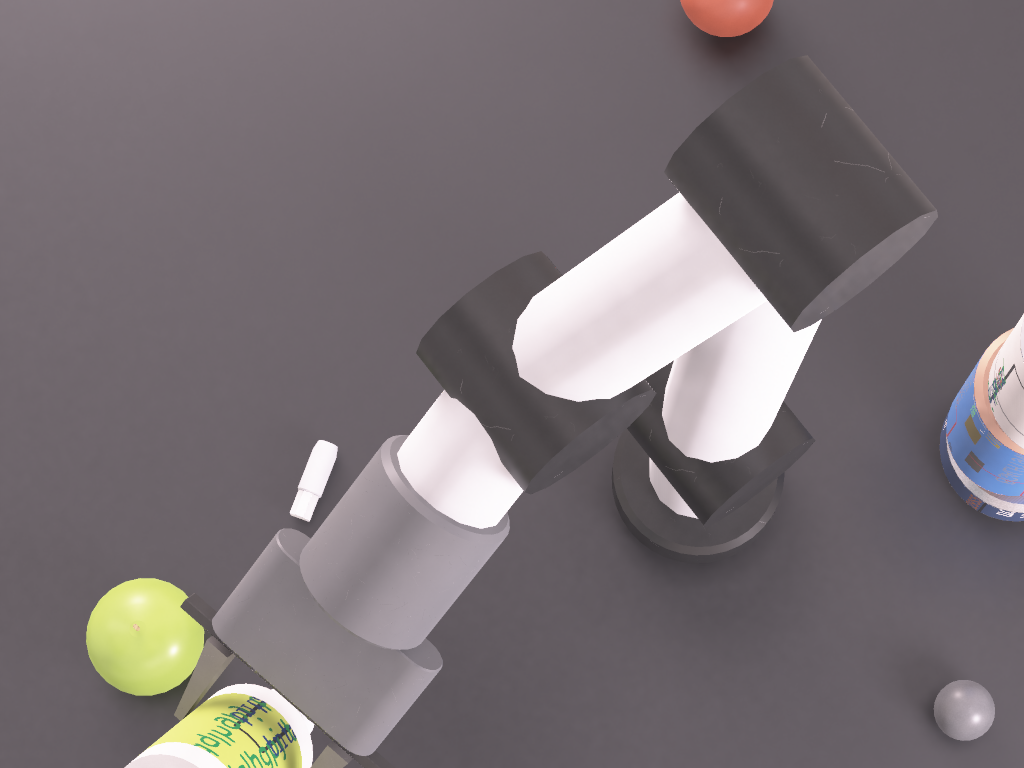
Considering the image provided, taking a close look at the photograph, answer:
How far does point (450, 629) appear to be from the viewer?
1585mm

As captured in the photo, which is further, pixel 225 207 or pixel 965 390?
pixel 225 207

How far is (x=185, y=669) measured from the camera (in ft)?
5.057

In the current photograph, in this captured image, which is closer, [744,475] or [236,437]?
[744,475]

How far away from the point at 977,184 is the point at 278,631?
562mm

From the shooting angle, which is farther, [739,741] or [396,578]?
[739,741]

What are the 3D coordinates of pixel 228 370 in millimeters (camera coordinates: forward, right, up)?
(1622, -165, 8)

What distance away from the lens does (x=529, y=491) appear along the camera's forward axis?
48.75 inches

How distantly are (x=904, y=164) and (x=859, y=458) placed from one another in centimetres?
18.0

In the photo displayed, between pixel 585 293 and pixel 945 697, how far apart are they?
1.585 feet

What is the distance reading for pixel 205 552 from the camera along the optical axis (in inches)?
62.87

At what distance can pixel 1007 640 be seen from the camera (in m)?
1.581

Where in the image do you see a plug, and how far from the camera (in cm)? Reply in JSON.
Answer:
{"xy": [314, 479], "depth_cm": 159.1}

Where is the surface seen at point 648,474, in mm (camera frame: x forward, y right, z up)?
(1570, 77, -51)

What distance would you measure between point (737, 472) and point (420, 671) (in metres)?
0.218

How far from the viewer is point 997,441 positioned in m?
1.467

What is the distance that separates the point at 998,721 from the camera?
61.84 inches

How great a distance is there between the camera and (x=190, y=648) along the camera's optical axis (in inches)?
60.59

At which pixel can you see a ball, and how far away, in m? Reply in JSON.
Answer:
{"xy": [964, 710], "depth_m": 1.539}
